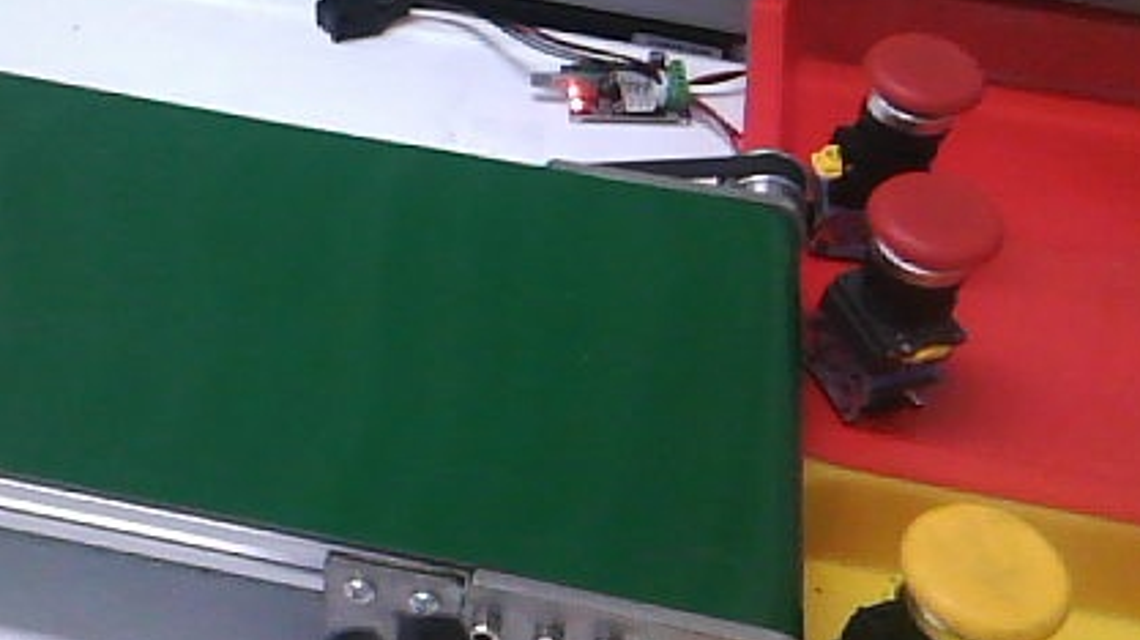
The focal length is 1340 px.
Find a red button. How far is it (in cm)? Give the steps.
Pixel: (922, 72)
Edge pixels: (870, 75), (982, 75)
Size in the image = 982 − 870 = 112 px
Physical size ≈ 3.5 cm
Distance = focal length × physical size ÷ size in the image = 1340 × 3.5 ÷ 112 = 41.9 cm
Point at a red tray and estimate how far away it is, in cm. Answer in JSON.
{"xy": [1105, 392], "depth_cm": 44.2}
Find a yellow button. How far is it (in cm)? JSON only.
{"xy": [982, 572], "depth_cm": 30.7}
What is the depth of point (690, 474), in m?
0.333
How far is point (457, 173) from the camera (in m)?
0.403
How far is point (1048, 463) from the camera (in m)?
0.422
